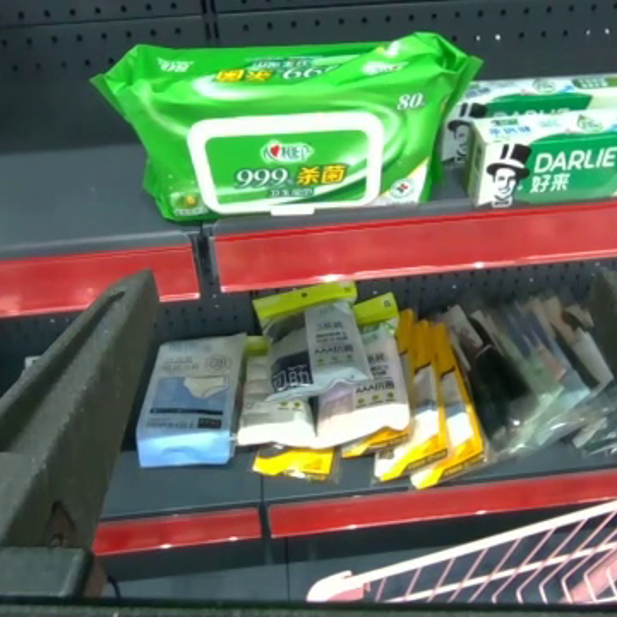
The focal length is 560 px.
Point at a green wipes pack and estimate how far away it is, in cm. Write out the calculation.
Location: (285, 129)
Opposite edges: (285, 47), (293, 213)
Apparent size = √((293 - 285)² + (213 - 47)²) = 166 px
Real size ≈ 10.6 cm
Distance from the camera = focal length · real size / apparent size = 560 · 10.6 / 166 = 35.8 cm
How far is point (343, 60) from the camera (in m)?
0.35
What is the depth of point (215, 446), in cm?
74.7
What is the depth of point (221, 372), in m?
0.78
